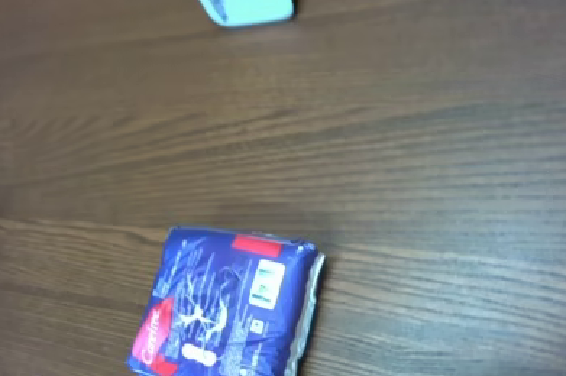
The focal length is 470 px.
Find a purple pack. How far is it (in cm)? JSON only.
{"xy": [226, 326], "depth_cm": 33.4}
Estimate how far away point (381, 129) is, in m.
0.390
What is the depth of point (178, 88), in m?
0.480
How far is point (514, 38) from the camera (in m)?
0.366
